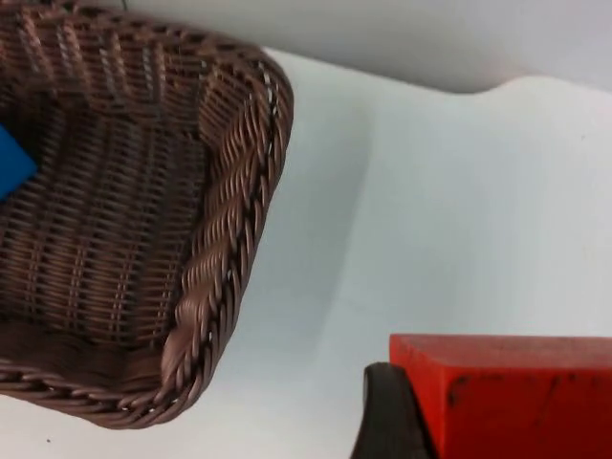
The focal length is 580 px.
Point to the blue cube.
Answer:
(12, 163)

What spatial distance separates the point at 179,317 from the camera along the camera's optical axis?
305 millimetres

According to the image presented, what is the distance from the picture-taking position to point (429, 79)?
0.408m

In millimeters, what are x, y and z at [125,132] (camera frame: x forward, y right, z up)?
(339, -104, 66)

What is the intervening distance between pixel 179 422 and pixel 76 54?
0.673ft

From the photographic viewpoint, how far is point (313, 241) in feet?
1.127

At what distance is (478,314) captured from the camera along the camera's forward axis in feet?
1.103

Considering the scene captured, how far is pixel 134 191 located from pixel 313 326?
127mm

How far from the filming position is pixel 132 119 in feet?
1.122

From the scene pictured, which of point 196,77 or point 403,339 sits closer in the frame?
point 403,339

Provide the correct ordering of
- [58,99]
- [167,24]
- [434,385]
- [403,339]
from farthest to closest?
1. [58,99]
2. [167,24]
3. [403,339]
4. [434,385]

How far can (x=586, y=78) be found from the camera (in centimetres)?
37.0

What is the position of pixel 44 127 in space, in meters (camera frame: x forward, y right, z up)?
(0.338, -0.150, 0.068)

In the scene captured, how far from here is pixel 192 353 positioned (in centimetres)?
25.5

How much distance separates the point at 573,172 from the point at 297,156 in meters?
0.169

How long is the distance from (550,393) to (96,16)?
0.287 m

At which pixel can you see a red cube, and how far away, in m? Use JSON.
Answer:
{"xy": [516, 393], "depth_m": 0.084}

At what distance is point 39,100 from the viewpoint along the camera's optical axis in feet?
1.124

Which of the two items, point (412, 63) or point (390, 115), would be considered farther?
point (412, 63)
